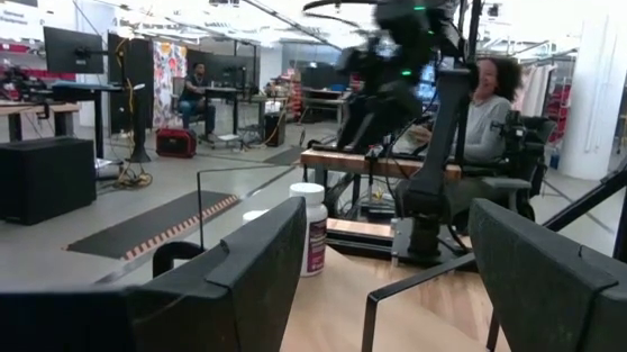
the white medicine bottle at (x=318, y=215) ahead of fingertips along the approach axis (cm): 37.5
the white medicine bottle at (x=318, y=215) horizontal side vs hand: left
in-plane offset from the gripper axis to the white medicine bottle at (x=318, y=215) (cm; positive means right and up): -7.6, -21.4
